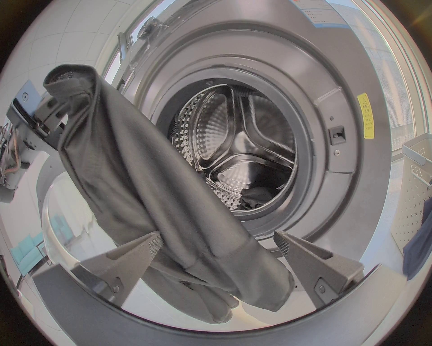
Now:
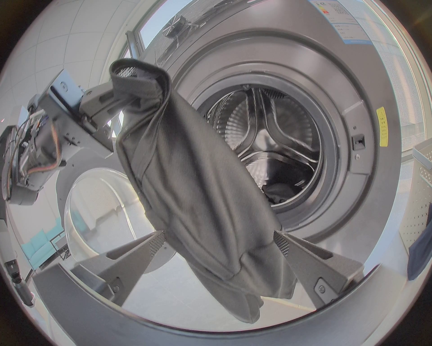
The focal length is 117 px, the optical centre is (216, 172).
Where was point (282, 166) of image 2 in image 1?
[263, 169]
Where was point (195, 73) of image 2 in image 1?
[163, 73]
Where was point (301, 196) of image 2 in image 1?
[277, 200]
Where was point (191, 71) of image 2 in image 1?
[160, 71]
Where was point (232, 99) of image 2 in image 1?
[213, 102]
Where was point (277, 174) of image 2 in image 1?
[258, 178]
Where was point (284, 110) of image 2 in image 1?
[265, 112]
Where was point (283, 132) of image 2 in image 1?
[263, 135]
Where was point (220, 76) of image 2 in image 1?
[185, 73]
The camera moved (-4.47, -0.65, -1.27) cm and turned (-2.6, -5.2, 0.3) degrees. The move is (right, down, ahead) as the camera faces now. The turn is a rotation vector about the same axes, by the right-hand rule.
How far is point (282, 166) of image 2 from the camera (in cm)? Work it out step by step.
Same point in image 1: (263, 169)
Lens distortion: too large to triangulate
Depth ≈ 44.0 cm
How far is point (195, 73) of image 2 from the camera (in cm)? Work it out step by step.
Same point in image 1: (163, 73)
Lens distortion: too large to triangulate
Depth ≈ 17.7 cm
